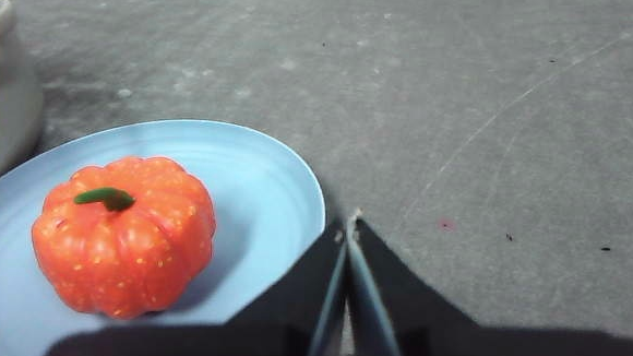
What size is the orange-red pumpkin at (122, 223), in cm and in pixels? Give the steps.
Physical size ≈ 7.7 cm
Endpoints: (107, 163), (144, 312)
Size in pixels = sqrt((144 - 107)^2 + (312 - 163)^2) = 154 px
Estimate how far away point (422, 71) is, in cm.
45.8
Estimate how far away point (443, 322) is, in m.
0.079
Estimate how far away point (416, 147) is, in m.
0.358
